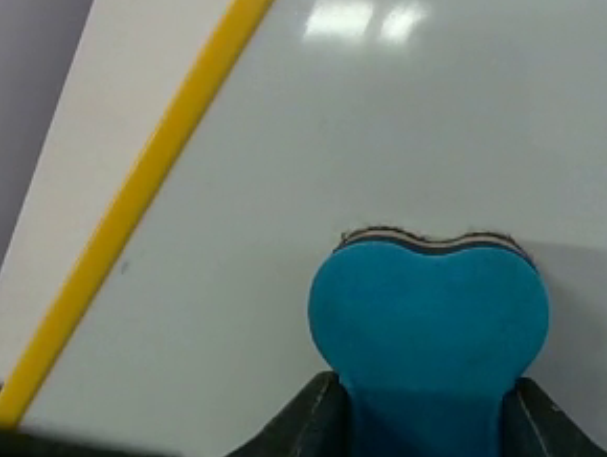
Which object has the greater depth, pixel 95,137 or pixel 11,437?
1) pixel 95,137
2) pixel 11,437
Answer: 1
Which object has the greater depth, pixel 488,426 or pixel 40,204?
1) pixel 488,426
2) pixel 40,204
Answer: 2
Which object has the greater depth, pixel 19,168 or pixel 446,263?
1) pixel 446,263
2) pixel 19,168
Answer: 2
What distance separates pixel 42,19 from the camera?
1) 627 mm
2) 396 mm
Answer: 1
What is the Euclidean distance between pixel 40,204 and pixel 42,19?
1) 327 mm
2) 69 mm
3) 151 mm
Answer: 3
